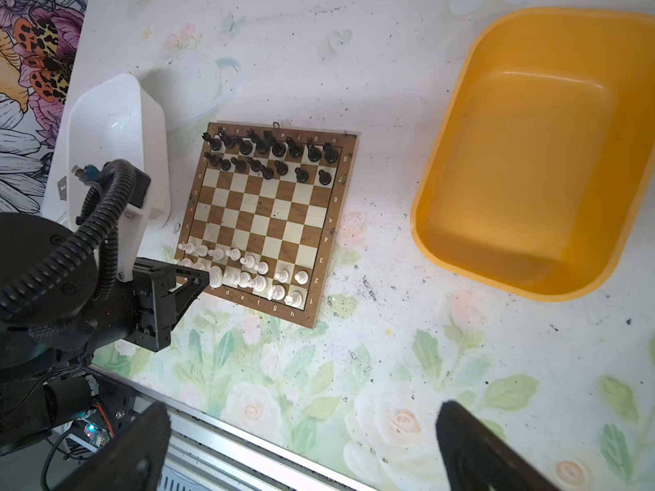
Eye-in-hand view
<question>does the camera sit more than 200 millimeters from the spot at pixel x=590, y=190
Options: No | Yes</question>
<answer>Yes</answer>
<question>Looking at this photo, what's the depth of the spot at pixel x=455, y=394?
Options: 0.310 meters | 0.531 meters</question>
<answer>0.310 meters</answer>
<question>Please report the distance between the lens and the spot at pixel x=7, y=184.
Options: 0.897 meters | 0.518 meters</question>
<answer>0.518 meters</answer>
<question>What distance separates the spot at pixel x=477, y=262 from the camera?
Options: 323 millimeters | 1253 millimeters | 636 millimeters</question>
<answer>323 millimeters</answer>
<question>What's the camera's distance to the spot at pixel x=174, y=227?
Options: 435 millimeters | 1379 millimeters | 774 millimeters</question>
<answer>435 millimeters</answer>
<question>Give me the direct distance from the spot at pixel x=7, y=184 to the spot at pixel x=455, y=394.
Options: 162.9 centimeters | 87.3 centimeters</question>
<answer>87.3 centimeters</answer>
